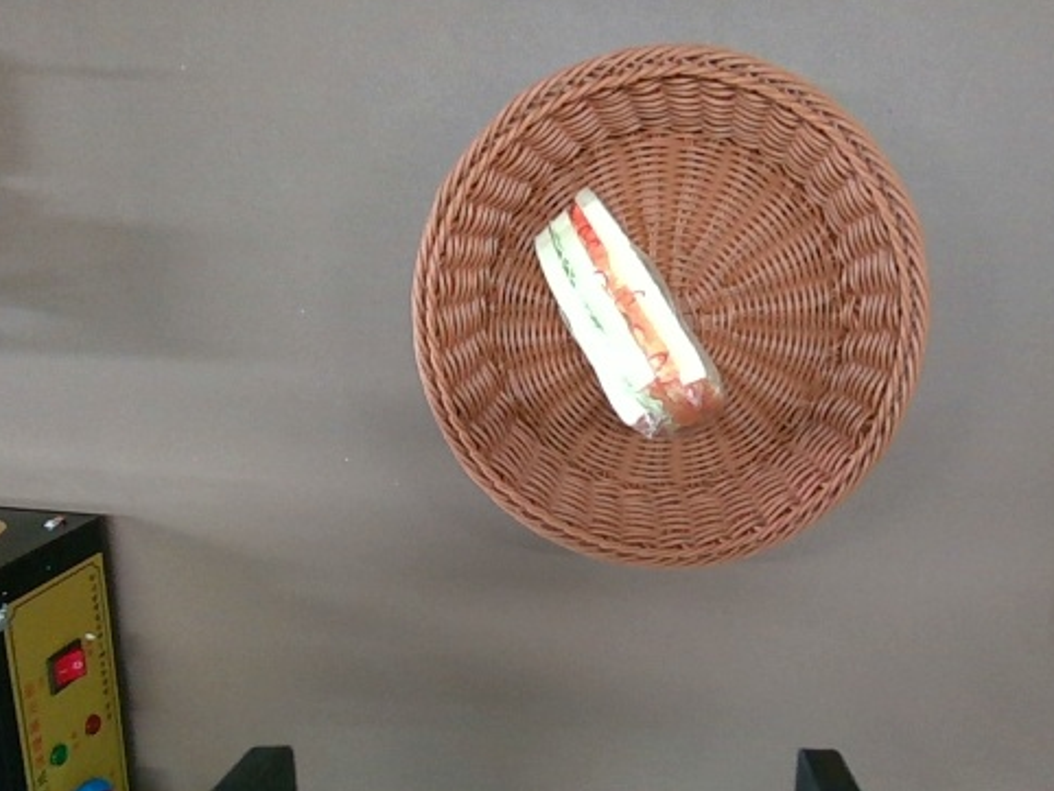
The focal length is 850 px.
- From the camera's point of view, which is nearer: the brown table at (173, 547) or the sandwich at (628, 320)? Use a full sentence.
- Between the brown table at (173, 547) and the sandwich at (628, 320), the one closer to the camera is the sandwich.
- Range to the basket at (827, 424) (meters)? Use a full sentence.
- The distance from the camera to the basket at (827, 424) is 0.52 m.
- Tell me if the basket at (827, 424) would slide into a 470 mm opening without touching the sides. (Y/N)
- Y
